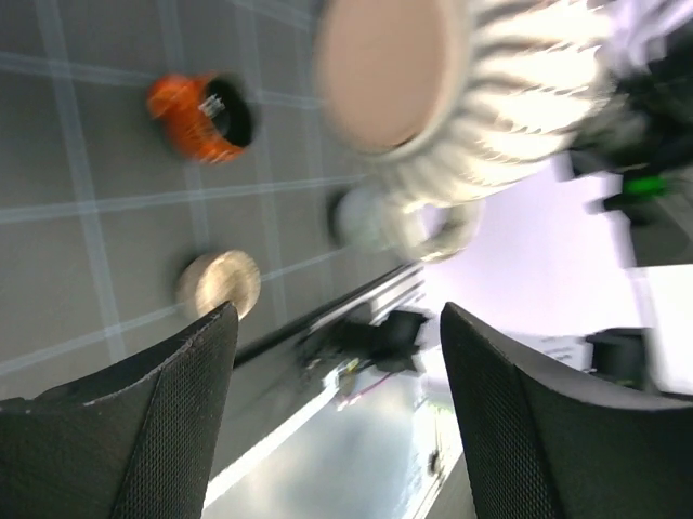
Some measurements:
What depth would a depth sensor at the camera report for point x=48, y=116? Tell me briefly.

The distance between the lens and point x=48, y=116 is 32.5 centimetres.

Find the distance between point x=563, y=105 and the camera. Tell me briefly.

The camera sees point x=563, y=105 at a depth of 12.9 centimetres.

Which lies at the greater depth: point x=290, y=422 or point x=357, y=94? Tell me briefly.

Of point x=290, y=422 and point x=357, y=94, the camera is farther from point x=290, y=422.

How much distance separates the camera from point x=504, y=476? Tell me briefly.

In camera coordinates, point x=504, y=476 has a depth of 9.3 centimetres.

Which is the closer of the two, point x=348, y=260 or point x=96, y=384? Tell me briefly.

Comparing how far point x=348, y=260 and point x=96, y=384 are from the camera, the nearer is point x=96, y=384.

